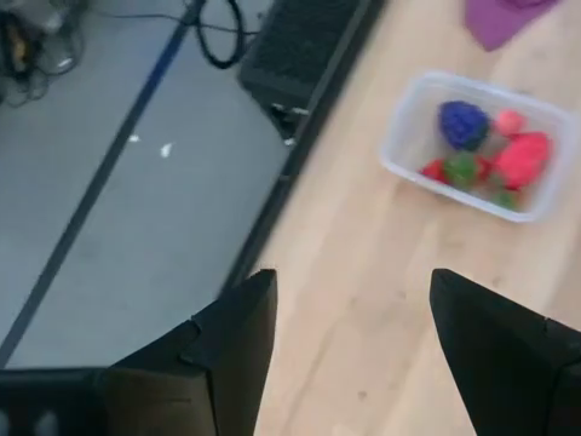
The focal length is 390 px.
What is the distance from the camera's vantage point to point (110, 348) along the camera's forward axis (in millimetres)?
1512

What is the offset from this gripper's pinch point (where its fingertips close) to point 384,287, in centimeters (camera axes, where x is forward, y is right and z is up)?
(31.4, 8.4, -5.6)

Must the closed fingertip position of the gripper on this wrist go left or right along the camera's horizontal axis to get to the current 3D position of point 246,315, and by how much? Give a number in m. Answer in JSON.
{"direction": "left", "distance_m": 0.027}

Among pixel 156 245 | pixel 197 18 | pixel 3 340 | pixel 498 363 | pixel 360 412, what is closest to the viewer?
pixel 498 363

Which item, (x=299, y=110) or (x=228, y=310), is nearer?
(x=228, y=310)

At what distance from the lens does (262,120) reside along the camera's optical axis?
4.998 feet

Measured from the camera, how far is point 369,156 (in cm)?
46.1

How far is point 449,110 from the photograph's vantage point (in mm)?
399

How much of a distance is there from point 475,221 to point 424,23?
10.17 inches

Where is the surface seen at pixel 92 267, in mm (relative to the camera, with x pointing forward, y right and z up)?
(1624, -788, -197)

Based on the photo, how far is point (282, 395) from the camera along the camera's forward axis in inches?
16.97

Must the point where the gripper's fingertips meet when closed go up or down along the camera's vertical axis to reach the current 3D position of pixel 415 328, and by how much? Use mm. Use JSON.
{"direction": "down", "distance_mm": 97}

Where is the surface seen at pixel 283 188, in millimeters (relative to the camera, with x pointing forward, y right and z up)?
(475, -7, 36)

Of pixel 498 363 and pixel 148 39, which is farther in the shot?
pixel 148 39

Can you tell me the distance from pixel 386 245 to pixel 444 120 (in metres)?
0.148

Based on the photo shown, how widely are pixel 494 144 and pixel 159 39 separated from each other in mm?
1752

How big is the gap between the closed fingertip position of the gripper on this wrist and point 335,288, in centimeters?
33.8

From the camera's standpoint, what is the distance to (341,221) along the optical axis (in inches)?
17.90

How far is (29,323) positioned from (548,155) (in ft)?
6.270

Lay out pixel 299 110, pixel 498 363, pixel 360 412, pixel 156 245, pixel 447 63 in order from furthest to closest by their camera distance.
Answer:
1. pixel 156 245
2. pixel 299 110
3. pixel 447 63
4. pixel 360 412
5. pixel 498 363

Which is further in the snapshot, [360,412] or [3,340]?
[3,340]

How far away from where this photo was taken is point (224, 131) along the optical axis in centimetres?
156.8

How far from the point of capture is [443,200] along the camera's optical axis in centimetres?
42.3

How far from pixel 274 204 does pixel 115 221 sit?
135.3 cm

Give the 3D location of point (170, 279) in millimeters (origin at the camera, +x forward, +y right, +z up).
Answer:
(1495, -446, -228)

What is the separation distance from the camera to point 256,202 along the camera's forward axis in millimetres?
1447

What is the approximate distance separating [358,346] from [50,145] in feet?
6.247
